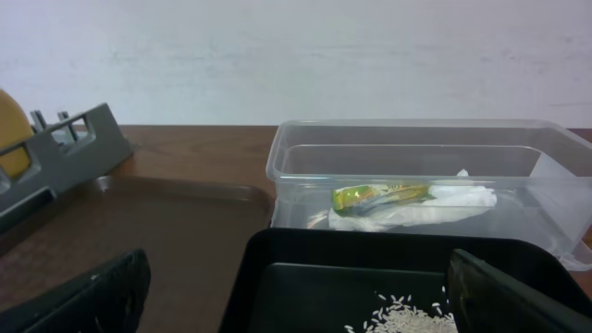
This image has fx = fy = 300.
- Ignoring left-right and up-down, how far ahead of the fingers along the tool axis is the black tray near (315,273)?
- 15.5 cm or so.
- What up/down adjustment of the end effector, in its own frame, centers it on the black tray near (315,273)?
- The up/down move of the end effector in its own frame that lines it up with the black tray near (315,273) is 15.1 cm down.
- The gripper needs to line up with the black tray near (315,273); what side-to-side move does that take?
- 2.1 cm to the right to line up with the black tray near (315,273).
